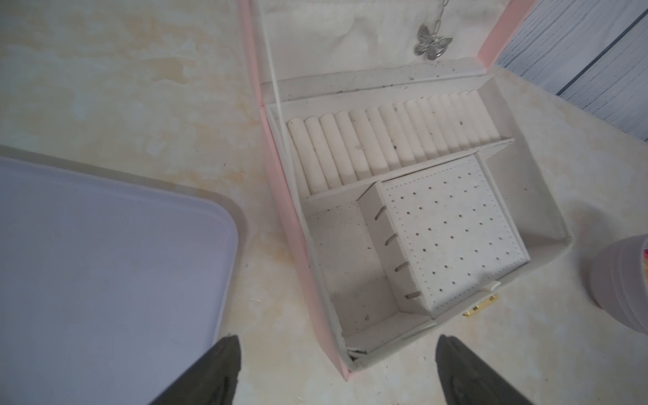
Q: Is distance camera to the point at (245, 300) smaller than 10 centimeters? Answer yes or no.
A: No
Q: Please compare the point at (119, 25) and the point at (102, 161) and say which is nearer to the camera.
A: point at (102, 161)
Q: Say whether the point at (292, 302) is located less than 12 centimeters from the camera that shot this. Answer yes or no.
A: No
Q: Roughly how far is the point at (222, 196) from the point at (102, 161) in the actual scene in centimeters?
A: 9.8
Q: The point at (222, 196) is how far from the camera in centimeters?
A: 20.8
